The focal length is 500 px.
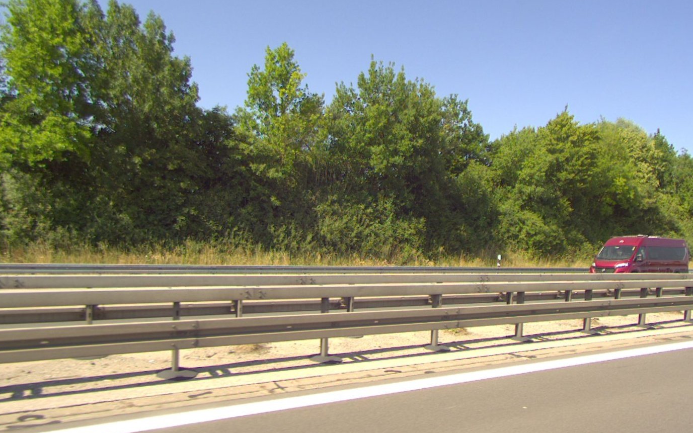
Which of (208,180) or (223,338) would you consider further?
(208,180)

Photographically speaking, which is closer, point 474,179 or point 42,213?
point 42,213

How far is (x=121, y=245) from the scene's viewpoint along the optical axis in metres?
21.6

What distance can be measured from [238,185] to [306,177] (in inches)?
215

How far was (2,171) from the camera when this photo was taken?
21.1 metres

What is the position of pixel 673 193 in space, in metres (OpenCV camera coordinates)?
(35.73, -2.33, 55.15)

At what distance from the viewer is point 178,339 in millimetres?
5412

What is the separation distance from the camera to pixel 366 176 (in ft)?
107

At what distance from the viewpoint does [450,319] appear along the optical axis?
7532mm

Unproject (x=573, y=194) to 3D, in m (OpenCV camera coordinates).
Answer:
(18.73, -1.68, 41.35)

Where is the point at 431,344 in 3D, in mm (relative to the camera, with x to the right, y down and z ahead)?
(1302, 1902, 7552)

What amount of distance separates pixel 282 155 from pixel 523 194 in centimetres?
1946

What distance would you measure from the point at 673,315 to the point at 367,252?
17634 millimetres

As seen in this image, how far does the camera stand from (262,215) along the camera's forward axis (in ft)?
84.1

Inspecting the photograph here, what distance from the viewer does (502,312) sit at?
817cm

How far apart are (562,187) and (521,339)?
36.6 metres

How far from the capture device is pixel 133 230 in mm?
22071

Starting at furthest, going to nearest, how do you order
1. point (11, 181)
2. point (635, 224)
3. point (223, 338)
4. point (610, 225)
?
point (635, 224)
point (610, 225)
point (11, 181)
point (223, 338)

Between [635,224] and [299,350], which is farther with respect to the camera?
[635,224]

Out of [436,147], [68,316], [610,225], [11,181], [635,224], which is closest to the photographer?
[68,316]

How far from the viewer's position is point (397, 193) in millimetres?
31020

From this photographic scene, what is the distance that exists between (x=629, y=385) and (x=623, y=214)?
149 feet

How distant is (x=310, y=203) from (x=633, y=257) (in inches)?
668
